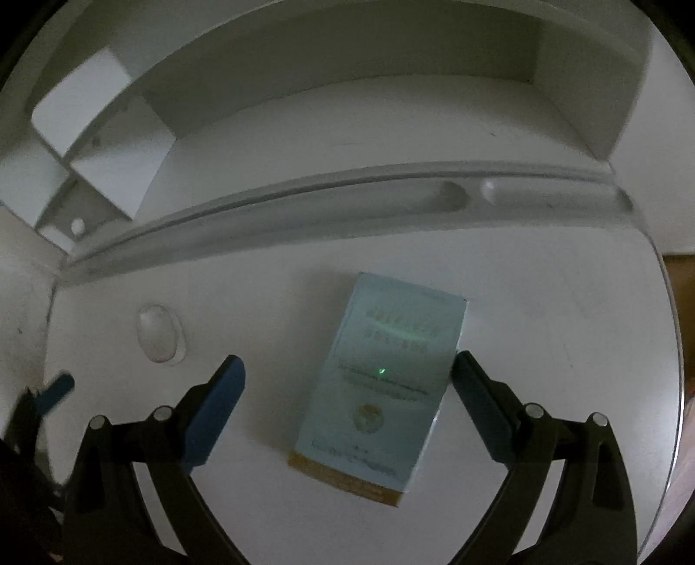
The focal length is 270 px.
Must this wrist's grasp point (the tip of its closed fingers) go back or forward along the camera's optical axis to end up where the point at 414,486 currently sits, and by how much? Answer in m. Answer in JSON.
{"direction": "back", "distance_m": 0.028}

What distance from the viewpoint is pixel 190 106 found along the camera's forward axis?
0.24 metres

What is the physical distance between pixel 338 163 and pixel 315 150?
0.03 metres

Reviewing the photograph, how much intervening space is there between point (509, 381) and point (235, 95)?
37.3 centimetres

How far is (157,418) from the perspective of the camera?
6.0 centimetres

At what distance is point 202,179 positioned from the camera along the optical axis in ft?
0.73

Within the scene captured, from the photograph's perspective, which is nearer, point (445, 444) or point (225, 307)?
point (445, 444)

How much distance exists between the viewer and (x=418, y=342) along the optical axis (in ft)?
0.37

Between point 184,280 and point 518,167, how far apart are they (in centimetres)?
26.7

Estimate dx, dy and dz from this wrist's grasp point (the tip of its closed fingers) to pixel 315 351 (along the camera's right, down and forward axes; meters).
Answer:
(-0.019, -0.002, 0.009)

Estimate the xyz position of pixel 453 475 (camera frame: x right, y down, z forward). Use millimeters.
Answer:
(51, 93, 99)

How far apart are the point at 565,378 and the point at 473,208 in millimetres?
117

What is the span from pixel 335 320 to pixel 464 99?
9.44 inches

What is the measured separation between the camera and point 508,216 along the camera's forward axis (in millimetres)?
144

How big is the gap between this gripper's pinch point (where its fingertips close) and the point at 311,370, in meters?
0.02

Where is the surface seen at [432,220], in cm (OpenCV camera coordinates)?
(5.1, -4.0, 15.4)

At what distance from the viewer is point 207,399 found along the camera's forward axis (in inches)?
3.00

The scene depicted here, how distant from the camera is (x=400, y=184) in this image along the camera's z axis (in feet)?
0.55

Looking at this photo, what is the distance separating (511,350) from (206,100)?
1.271 ft

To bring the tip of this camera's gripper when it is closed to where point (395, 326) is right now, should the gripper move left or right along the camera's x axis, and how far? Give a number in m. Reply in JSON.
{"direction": "right", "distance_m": 0.020}

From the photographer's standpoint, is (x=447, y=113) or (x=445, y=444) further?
(x=447, y=113)

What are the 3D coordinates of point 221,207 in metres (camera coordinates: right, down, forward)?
(-0.105, -0.064, 0.196)

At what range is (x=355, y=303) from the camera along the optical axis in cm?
12.7

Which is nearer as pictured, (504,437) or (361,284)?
(504,437)

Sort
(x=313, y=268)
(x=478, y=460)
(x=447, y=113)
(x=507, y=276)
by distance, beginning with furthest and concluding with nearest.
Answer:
(x=447, y=113)
(x=313, y=268)
(x=507, y=276)
(x=478, y=460)

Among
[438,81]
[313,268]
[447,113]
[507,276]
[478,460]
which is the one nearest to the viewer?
[478,460]

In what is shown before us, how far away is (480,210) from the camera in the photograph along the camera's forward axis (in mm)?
150
